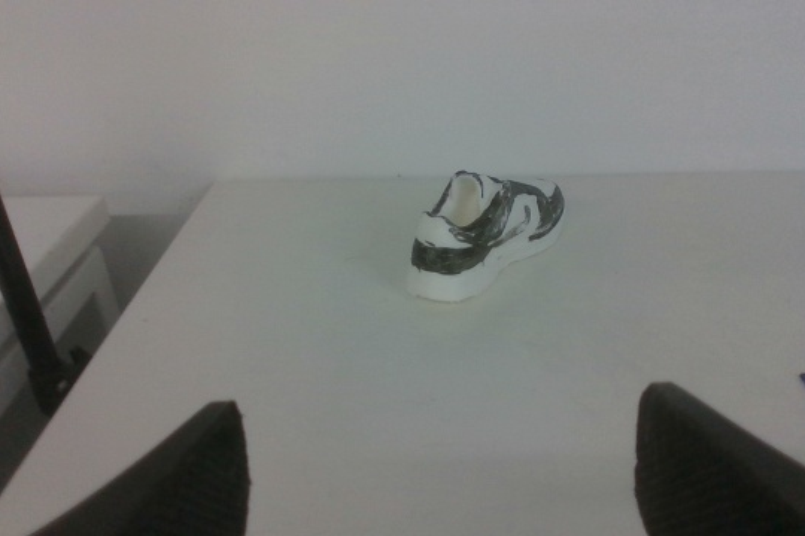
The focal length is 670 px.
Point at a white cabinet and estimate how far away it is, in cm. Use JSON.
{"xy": [3, 325], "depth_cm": 45.5}
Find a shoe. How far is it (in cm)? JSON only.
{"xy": [482, 235], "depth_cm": 43.9}
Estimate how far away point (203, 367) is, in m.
0.389
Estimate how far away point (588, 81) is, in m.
0.585
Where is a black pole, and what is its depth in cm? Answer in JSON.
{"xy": [3, 244], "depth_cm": 41.1}
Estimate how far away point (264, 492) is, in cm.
30.6
